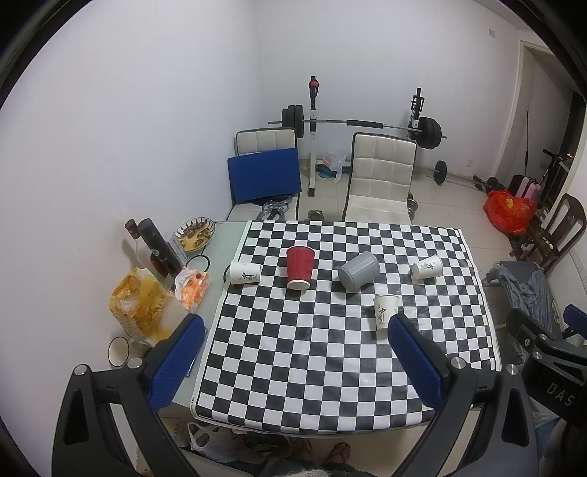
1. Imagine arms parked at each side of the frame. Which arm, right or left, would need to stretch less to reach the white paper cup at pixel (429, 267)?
right
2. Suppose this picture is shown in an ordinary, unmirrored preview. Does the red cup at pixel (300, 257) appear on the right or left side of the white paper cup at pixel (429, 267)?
left
